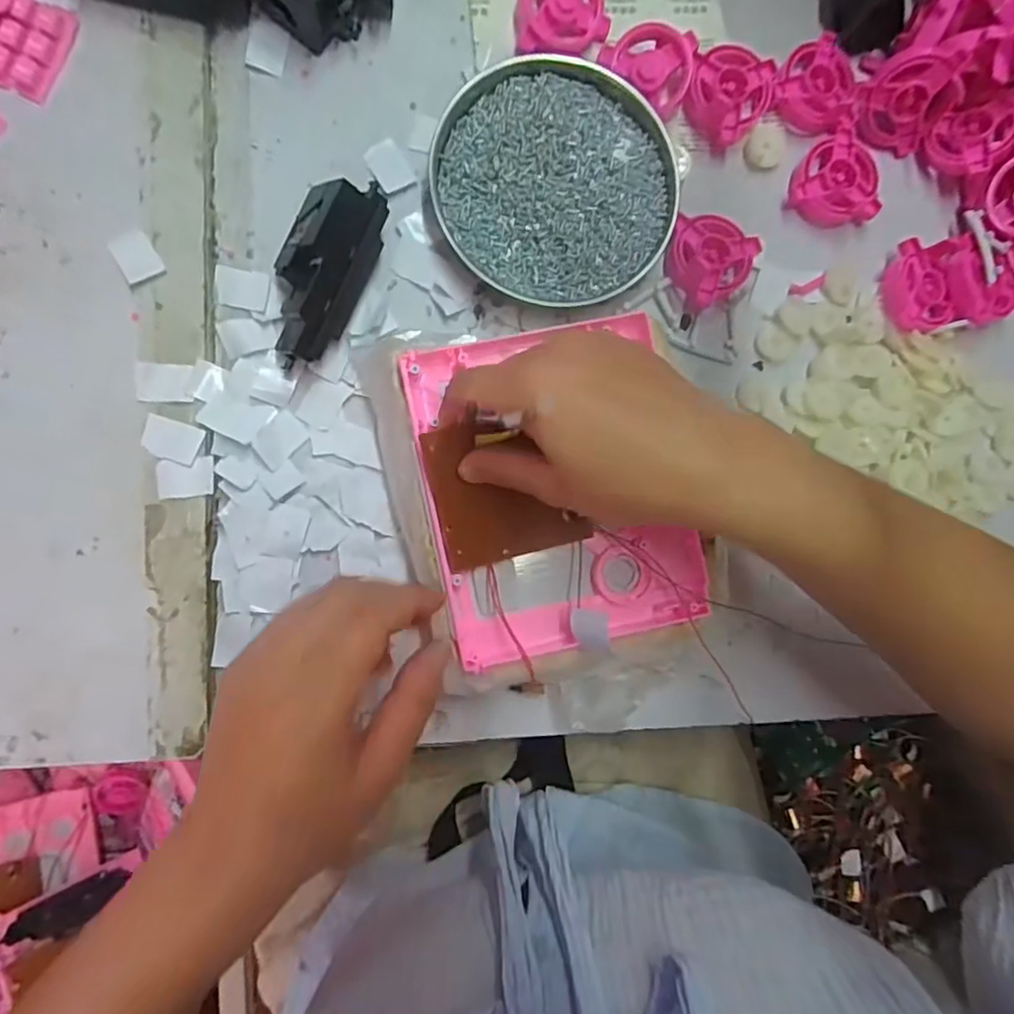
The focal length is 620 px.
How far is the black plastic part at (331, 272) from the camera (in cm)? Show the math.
Opposite edges: (372, 183), (285, 368)
True size: about 10.7 cm
Size in the image = sqrt((372 - 285)^2 + (368 - 183)^2) = 204 px
Distance from the camera = focal length * true size / size in the image = 620 * 10.7 / 204 = 32.5 cm
